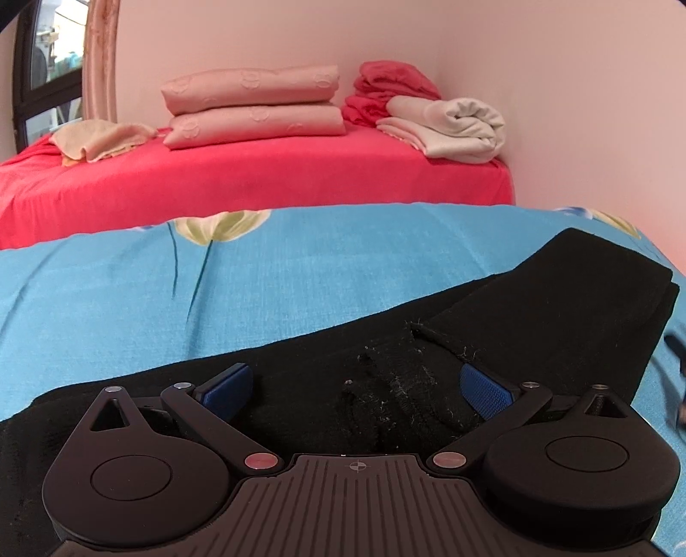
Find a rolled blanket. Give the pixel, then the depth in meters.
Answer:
[455,129], 0.746 meters

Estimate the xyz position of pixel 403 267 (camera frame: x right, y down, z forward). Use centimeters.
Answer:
(3.8, -1.8, 25.8)

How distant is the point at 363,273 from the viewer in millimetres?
249

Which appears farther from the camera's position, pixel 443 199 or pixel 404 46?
pixel 404 46

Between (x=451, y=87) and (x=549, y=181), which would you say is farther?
(x=451, y=87)

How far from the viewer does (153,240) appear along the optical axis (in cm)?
27.7

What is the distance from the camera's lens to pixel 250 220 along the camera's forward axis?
316mm

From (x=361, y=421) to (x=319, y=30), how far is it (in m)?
1.507

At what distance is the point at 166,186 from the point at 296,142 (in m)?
0.356

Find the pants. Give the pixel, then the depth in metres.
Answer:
[536,309], 0.184 metres

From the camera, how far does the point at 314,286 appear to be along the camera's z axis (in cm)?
23.3

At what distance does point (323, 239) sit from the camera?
0.938ft

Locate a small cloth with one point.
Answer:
(99, 137)

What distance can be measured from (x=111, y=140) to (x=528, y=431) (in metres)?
1.238

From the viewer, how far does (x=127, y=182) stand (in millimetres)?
616

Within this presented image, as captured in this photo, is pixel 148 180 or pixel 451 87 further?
pixel 451 87

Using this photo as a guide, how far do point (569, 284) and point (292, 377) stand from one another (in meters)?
0.201

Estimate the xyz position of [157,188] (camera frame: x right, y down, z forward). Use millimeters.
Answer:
(-483, -247, 644)

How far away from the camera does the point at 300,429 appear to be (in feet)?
0.405

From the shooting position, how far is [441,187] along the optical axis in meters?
0.813
